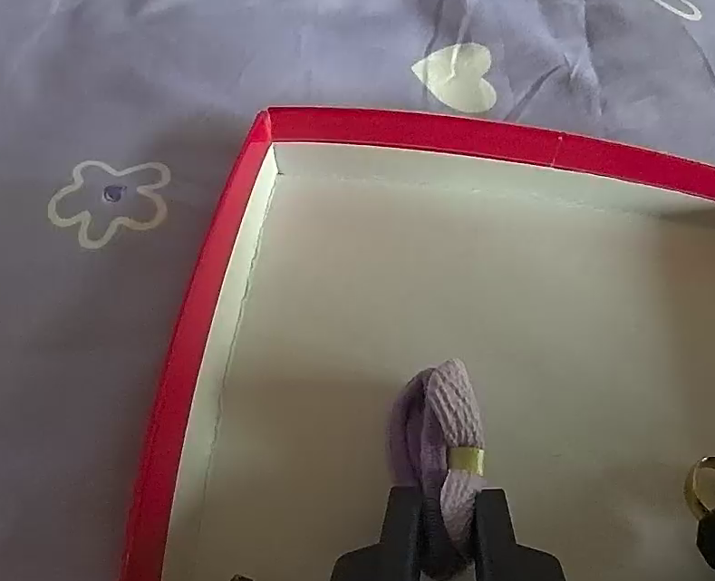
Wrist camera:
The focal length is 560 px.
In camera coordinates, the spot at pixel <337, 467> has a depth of 5.2 in.
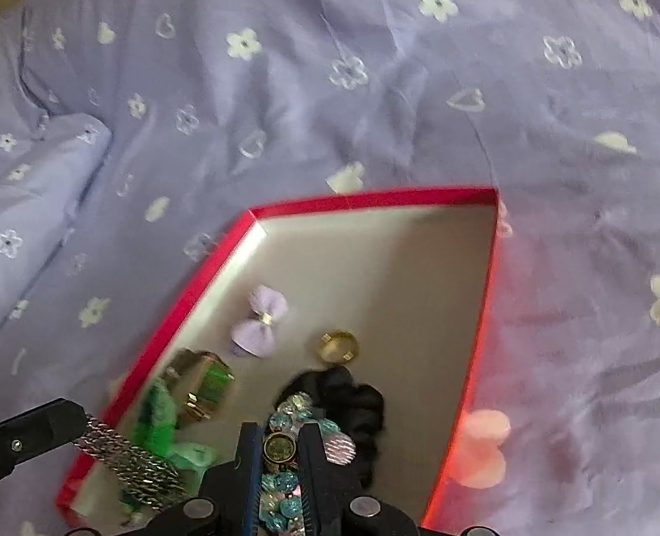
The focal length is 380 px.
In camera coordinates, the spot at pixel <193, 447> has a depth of 7.2 in.
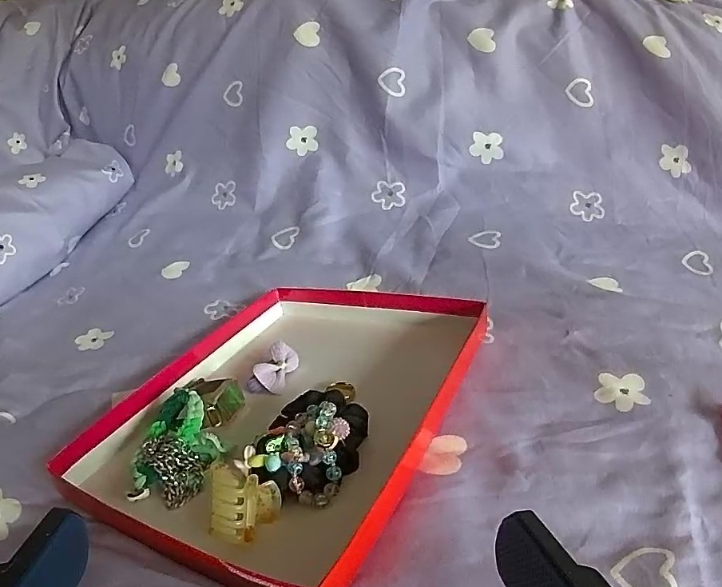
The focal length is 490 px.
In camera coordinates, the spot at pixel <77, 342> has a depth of 17.9 in.
